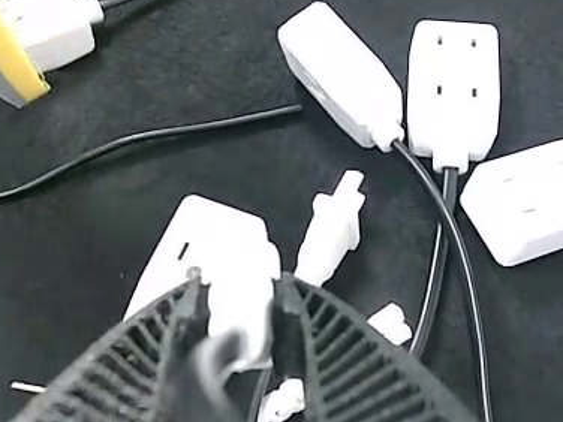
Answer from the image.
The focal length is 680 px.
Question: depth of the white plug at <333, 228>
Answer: Somewhere near 206 mm.

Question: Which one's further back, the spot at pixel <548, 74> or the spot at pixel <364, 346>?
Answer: The spot at pixel <548, 74> is more distant.

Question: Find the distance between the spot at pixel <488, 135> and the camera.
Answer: Somewhere near 225 mm.

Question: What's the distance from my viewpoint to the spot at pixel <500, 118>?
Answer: The spot at pixel <500, 118> sits about 240 mm away.

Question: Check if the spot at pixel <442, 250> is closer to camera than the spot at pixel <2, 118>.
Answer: yes

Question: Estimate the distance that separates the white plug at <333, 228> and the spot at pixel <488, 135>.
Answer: Close to 64 mm.

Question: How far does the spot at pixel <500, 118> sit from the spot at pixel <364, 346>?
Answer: They're about 154 mm apart.

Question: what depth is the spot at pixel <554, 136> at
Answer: I'd say 235 mm.

